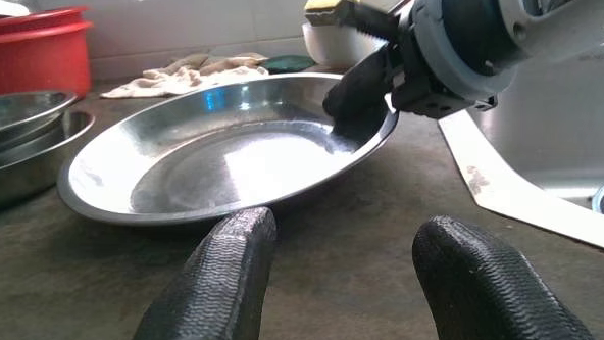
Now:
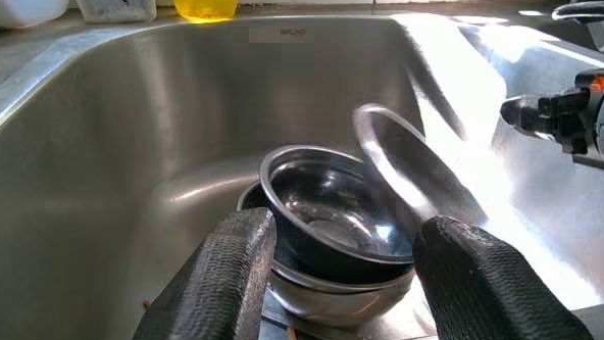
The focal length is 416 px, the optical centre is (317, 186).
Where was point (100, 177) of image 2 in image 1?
hidden
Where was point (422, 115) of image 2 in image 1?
out of view
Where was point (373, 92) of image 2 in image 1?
out of view
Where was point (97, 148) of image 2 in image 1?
hidden
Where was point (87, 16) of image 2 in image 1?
hidden
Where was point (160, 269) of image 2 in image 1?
hidden
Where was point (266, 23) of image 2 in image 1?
hidden
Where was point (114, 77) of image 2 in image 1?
hidden
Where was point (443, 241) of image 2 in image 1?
on the gripper
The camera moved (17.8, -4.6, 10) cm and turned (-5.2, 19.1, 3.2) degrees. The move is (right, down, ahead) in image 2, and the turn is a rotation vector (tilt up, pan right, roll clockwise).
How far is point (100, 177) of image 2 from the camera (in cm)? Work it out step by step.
Match in image 1: hidden, so can't triangulate
Estimated depth: about 33.8 cm
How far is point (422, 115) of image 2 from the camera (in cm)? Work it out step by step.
Match in image 1: out of view, so can't triangulate
Estimated depth: about 53.3 cm
